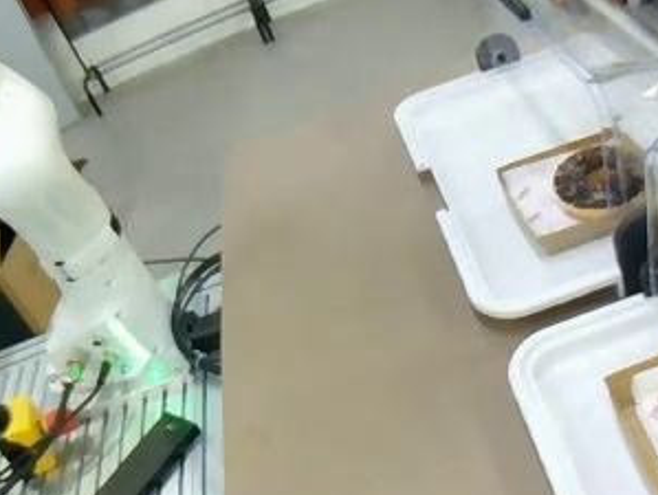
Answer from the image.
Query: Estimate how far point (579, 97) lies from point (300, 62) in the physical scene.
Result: Estimated: 2.978 m.
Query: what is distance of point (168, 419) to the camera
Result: It's about 0.943 m away.
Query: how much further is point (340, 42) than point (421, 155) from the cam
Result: Point (340, 42) is 2.887 m farther back.
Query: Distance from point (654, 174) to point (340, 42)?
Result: ~3.398 m
